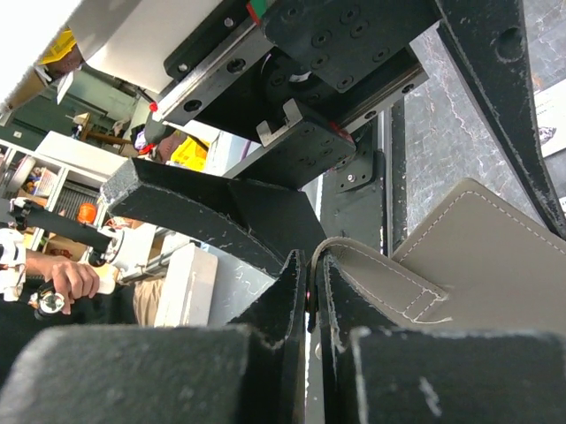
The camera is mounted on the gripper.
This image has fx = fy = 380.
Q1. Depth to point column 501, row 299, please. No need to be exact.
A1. About 14 centimeters.

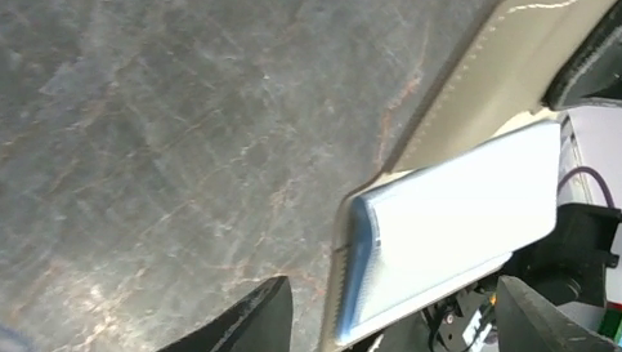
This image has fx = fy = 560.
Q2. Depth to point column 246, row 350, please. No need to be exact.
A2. About 10 centimeters.

